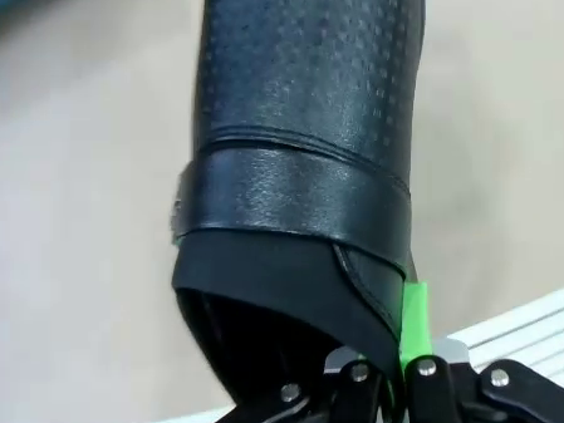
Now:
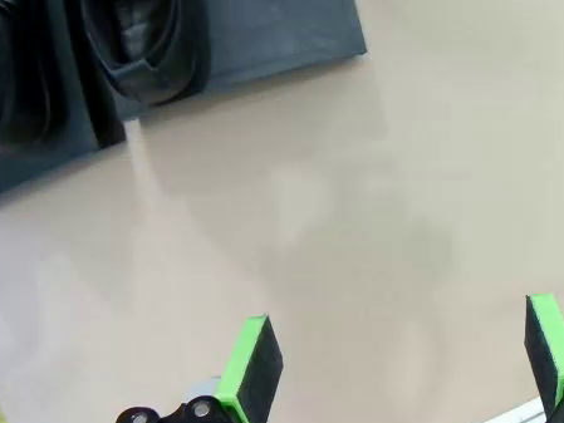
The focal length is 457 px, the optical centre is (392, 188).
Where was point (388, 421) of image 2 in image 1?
[178, 359]
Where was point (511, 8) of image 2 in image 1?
out of view
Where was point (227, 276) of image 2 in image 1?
[18, 198]
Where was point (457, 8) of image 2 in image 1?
out of view
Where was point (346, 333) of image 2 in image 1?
[121, 259]
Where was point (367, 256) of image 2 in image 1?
[132, 173]
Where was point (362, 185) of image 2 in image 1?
[124, 91]
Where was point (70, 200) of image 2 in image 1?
out of view
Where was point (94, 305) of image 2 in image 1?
out of view
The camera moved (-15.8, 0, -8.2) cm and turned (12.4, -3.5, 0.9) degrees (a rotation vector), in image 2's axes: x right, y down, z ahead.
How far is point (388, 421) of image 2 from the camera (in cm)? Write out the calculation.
In image 1: (178, 359)
Lens distortion: too large to triangulate
Depth ≈ 39.9 cm
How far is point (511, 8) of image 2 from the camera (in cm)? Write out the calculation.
In image 1: out of view, so can't triangulate
Depth ≈ 40.8 cm
